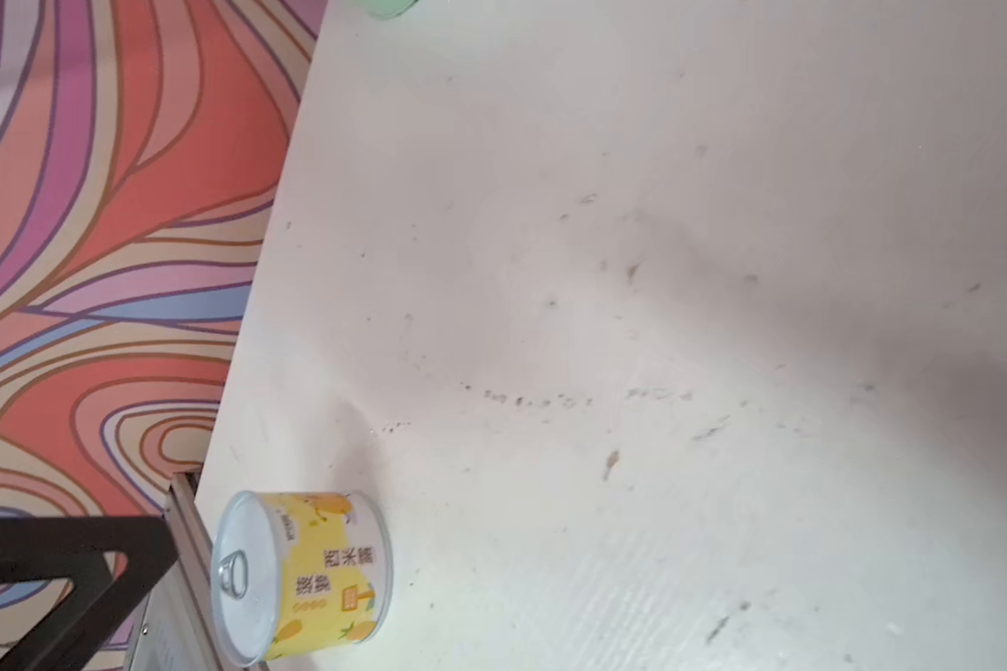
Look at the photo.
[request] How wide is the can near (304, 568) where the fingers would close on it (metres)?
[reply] Around 0.094 m across.
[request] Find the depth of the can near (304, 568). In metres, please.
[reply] Around 0.270 m.
